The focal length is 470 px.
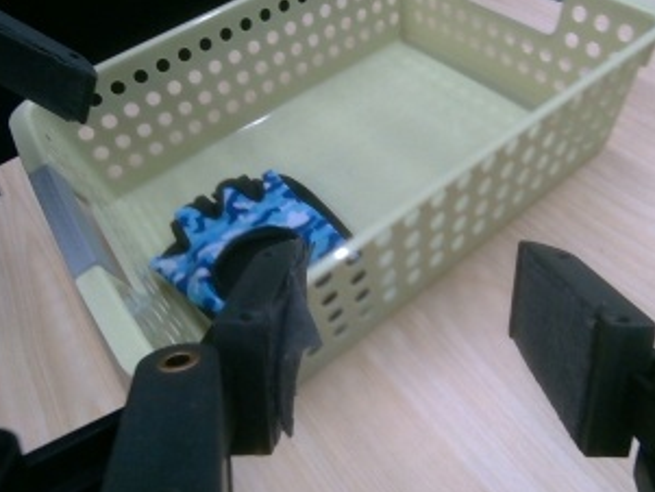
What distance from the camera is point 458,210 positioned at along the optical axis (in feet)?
0.692

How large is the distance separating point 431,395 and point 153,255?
18.6 cm

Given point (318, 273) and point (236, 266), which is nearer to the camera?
point (318, 273)

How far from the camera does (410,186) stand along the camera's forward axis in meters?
0.293

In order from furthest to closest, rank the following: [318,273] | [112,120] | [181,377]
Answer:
[112,120] > [318,273] > [181,377]

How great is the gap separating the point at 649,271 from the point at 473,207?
10.2cm

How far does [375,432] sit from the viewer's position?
0.212m

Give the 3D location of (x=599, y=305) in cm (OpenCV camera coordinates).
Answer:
(4.2, 0.9, 7.0)

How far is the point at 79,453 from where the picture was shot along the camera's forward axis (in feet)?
0.213

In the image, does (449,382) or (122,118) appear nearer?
(449,382)

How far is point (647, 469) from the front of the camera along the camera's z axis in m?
0.062

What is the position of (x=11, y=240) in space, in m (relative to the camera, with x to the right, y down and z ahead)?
(-0.209, -0.004, 0.332)

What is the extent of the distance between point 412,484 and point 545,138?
168 mm

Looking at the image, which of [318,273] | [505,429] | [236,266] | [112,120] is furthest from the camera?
[112,120]

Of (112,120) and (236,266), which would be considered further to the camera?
(112,120)

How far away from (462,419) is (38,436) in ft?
0.678

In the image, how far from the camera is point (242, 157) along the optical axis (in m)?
0.337

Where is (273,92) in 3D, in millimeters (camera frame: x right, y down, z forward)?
(-39, -114, 354)

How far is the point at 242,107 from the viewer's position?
347mm

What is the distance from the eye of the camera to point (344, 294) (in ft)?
0.638

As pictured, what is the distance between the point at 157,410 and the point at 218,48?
11.73 inches

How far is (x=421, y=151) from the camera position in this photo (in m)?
0.309

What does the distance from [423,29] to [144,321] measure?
30.3cm
